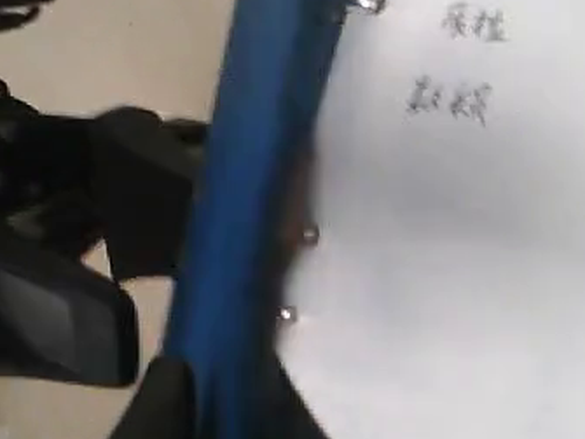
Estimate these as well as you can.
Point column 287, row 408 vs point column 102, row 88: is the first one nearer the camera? yes
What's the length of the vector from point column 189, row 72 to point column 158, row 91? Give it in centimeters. 3.4
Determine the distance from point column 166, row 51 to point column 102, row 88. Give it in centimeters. 8.5
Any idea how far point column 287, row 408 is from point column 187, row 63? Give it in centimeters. 36.2
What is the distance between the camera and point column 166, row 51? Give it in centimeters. 46.5
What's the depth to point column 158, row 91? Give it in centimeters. 46.5
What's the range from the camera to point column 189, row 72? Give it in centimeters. 43.8
